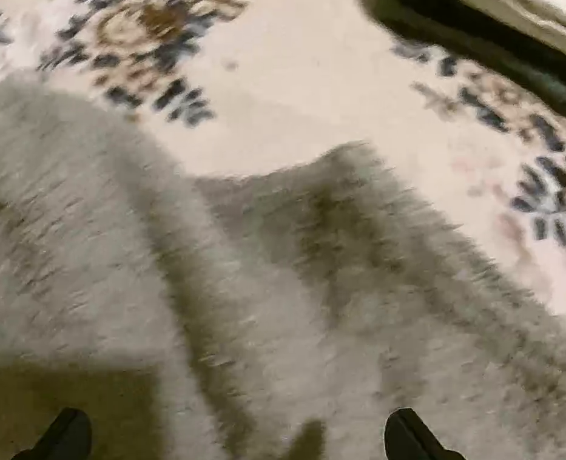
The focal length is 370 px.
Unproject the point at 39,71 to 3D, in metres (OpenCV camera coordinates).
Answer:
(-0.220, -0.165, 0.275)

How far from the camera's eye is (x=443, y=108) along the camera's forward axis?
29.8 cm

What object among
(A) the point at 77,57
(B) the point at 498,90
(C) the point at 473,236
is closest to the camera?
(C) the point at 473,236

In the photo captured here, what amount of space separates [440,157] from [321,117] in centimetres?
9.6

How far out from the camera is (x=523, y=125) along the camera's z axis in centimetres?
31.4

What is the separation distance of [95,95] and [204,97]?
8.7cm

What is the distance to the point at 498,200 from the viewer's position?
26.2cm

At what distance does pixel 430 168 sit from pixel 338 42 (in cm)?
15.3

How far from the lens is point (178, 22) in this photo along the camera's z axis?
30.7cm

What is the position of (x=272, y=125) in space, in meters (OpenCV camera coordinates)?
(-0.006, -0.075, 0.260)

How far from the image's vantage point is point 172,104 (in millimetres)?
256

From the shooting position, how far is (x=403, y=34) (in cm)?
34.7

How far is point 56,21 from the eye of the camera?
320 millimetres

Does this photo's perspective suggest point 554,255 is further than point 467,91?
No

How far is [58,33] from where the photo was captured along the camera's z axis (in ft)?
1.002

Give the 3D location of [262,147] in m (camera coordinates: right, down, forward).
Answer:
(-0.013, -0.057, 0.251)

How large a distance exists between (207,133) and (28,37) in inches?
11.12

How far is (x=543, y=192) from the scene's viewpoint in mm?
277

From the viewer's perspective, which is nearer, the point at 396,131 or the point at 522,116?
the point at 396,131

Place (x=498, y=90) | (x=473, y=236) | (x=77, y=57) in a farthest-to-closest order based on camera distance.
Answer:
1. (x=498, y=90)
2. (x=77, y=57)
3. (x=473, y=236)

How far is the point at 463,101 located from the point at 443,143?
0.074m

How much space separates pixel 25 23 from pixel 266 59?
31.5cm
